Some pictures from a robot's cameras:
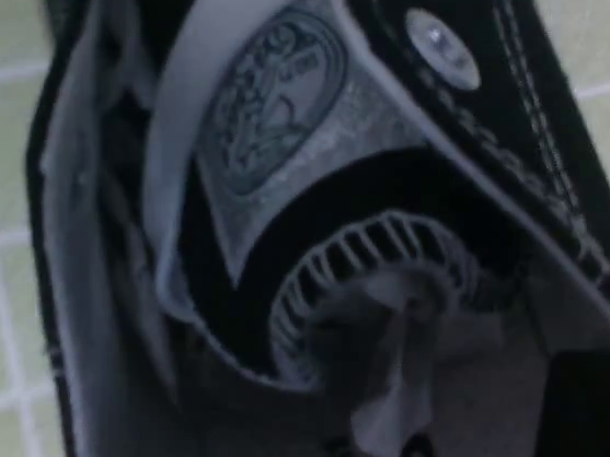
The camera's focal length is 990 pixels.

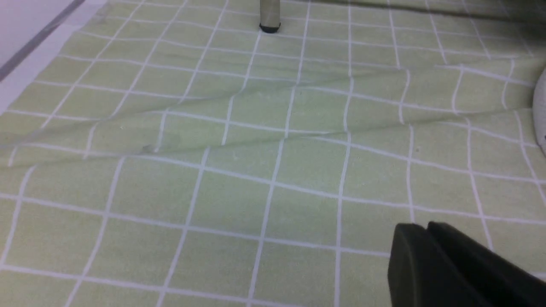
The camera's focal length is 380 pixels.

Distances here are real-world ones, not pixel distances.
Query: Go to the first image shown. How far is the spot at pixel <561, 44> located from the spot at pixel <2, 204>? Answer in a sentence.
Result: Between the spot at pixel <561, 44> and the spot at pixel <2, 204>, the distance is 16.1cm.
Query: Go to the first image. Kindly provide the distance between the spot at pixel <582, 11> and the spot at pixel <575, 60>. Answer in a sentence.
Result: In the real scene, the spot at pixel <582, 11> and the spot at pixel <575, 60> are separated by 1.4cm, point to point.
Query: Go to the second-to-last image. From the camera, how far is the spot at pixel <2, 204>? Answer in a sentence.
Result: The z-distance from the camera to the spot at pixel <2, 204> is 24.9cm.
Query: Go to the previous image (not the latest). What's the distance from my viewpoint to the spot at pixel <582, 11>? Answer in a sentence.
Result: The spot at pixel <582, 11> lies at roughly 28.6cm from the camera.
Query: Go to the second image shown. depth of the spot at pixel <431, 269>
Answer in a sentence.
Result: The depth of the spot at pixel <431, 269> is 9.2cm.
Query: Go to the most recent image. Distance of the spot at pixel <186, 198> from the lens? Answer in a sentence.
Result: The spot at pixel <186, 198> sits 26.2cm from the camera.
